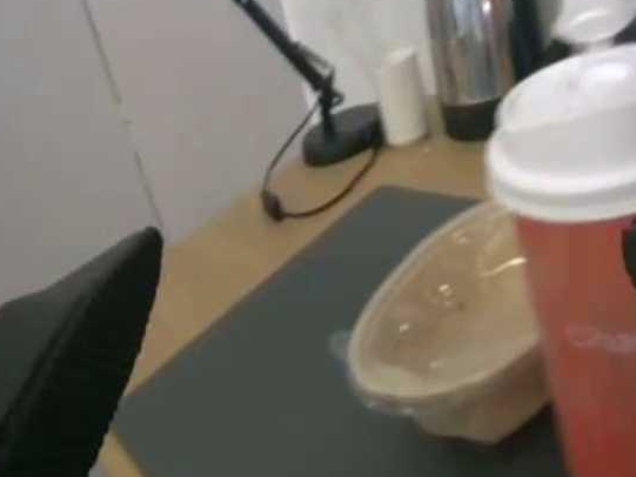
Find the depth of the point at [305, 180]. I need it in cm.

The point at [305, 180] sits about 90.7cm away.

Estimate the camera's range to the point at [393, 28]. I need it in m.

The point at [393, 28] sits about 1.062m away.

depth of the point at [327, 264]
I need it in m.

That's 0.657m.

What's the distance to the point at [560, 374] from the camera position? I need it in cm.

Somewhere near 23.7cm.

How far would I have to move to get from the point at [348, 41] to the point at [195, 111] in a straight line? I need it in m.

Approximately 0.388m.

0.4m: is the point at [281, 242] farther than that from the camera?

Yep.

